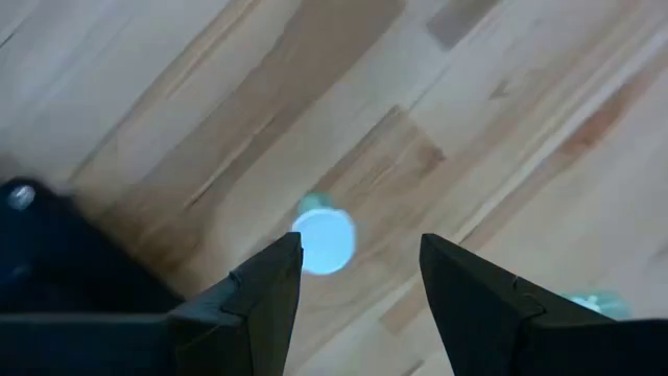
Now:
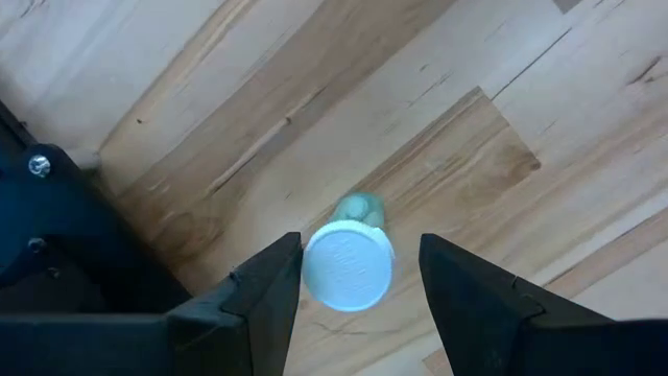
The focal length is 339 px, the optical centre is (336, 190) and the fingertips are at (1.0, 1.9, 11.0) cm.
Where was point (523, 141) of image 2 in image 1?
[432, 141]
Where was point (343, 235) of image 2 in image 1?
[319, 217]
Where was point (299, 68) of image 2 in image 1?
[258, 97]
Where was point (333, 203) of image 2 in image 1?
[293, 205]
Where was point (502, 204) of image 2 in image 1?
[423, 188]
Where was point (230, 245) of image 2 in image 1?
[209, 251]
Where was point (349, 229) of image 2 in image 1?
[322, 213]
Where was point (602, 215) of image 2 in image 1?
[492, 186]
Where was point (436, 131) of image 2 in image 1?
[371, 139]
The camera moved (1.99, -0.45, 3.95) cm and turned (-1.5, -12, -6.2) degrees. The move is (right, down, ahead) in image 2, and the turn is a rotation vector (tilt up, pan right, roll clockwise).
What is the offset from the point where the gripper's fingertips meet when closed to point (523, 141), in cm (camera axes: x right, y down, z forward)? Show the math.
Same point in image 1: (432, 141)
Lens distortion: small
Corrected for the turn = (432, 141) rotated by (1.5, 12, 6.2) degrees = (521, 143)
Parallax in x = 521 - 523 = -2 px, too small to triangulate
Depth ~ 14.7 cm
Right of the camera = (x - centre x) * depth / focal length = (523 - 336) * 14.7 / 339 = 8.1 cm
Down from the camera = (y - centre y) * depth / focal length = (141 - 190) * 14.7 / 339 = -2.1 cm
From the fingertips = (right, down, depth) - fingertips = (8.1, -2.1, 14.7) - (1.0, 1.9, 11.0) = (7.1, -4.0, 3.7) cm
Would the fingertips close on that exact spot? no
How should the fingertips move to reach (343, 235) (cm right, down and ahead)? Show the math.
Same point in image 1: (319, 217)
Lens distortion: small
Corrected for the turn = (319, 217) rotated by (1.5, 12, 6.2) degrees = (388, 210)
Parallax in x = 388 - 343 = 45 px
Pixels from centre = 388 - 336 = 52 px
Depth = (focal length * move right - pixels from centre * move ahead) / parallax = (339 * 1.99 - 52 * 3.95) / 45 = (674.61 - 205.4) / 45 = 469.21 / 45 = 10.4 cm
Right of the camera = (x - centre x) * depth / focal length = (343 - 336) * 10.4 / 339 = 0.2 cm
Down from the camera = (y - centre y) * depth / focal length = (235 - 190) * 10.4 / 339 = 1.4 cm
From the fingertips = (right, down, depth) - fingertips = (0.2, 1.4, 10.4) - (1.0, 1.9, 11.0) = (-0.8, -0.5, -0.6) cm
Would the fingertips close on that exact spot? yes
